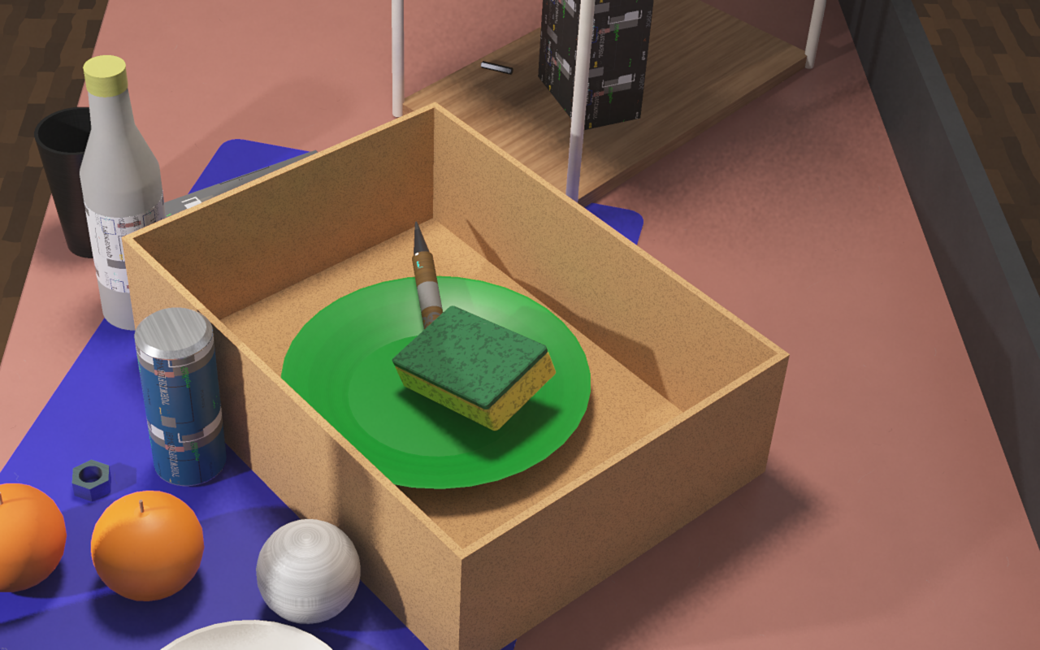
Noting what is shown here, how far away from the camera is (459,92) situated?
1.56 meters

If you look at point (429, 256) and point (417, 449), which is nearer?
point (417, 449)

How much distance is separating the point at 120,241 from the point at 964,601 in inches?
26.85

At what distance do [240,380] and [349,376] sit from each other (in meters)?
0.14

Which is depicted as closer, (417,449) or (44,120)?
(417,449)

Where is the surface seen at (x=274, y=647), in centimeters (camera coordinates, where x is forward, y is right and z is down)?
(105.6, -16.1, 21.1)

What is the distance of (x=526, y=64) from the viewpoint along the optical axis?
1.60 meters

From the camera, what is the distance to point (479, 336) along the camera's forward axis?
122.6 centimetres

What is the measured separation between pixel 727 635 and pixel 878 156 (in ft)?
2.00

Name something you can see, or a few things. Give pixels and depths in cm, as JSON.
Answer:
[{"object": "bottle", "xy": [116, 183], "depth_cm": 121.0}, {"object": "nut", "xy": [91, 473], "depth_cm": 117.7}]

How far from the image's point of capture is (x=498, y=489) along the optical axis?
1.19 m

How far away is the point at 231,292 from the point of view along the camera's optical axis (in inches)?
51.42

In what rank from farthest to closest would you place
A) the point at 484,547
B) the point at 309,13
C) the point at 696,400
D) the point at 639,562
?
the point at 309,13, the point at 696,400, the point at 639,562, the point at 484,547

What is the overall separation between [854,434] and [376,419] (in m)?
0.37

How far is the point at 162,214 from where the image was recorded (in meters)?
1.26

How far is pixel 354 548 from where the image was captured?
1.08 meters

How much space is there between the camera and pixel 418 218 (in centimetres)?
141.4

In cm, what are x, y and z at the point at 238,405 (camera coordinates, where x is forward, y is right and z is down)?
(116.2, -20.3, 5.8)
